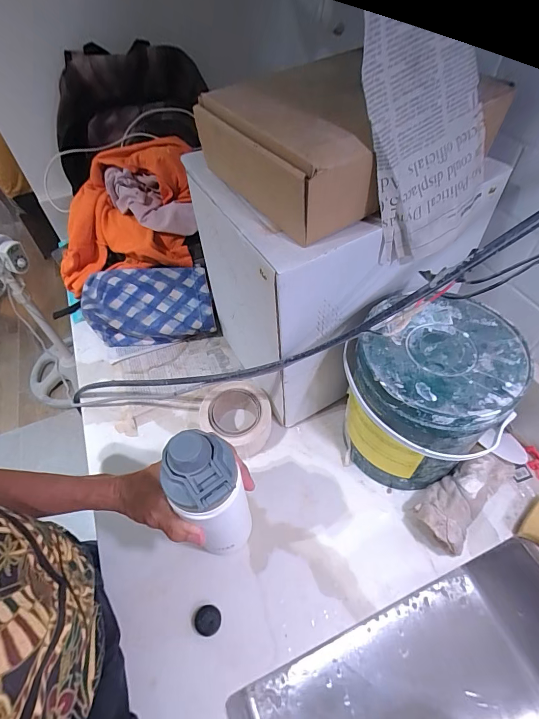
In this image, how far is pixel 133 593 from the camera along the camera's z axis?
44.4cm

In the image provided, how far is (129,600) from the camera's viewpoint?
17.33 inches

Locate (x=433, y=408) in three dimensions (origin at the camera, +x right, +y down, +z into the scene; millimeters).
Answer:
(157, 47, 348)

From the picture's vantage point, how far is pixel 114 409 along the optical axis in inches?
23.86

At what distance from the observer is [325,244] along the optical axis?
13.97 inches

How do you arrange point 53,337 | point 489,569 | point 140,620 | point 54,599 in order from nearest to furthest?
point 54,599 → point 140,620 → point 489,569 → point 53,337

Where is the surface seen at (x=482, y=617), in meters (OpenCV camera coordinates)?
(0.345, 0.417, 0.590)

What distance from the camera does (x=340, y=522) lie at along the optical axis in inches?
19.02

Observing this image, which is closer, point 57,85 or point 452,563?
point 452,563

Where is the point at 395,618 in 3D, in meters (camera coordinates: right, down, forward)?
(0.213, 0.438, 0.617)

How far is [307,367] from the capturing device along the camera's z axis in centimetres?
46.2

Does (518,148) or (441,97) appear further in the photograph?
(518,148)

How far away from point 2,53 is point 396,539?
3.322 feet

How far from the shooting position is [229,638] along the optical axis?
1.359 ft

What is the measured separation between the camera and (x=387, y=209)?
0.35 m

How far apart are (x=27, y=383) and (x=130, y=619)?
1.60 metres

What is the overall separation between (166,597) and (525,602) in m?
0.55

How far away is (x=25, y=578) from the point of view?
285 millimetres

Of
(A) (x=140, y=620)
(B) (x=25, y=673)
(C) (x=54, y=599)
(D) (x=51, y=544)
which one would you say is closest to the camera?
(B) (x=25, y=673)

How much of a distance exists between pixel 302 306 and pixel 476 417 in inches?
7.75

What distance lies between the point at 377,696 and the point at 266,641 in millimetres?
274

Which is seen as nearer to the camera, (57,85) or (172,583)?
(172,583)

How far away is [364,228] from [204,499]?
306 millimetres
